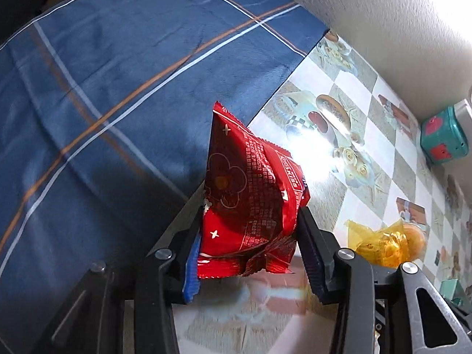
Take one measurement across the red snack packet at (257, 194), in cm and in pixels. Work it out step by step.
Real size ≈ 5.5 cm
Edge pixels: (204, 189), (309, 199)
Apparent size = √((309 - 204)² + (199 - 189)²) = 105 px
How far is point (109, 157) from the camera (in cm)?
13.0
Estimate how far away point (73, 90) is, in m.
0.131
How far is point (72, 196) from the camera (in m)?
0.110
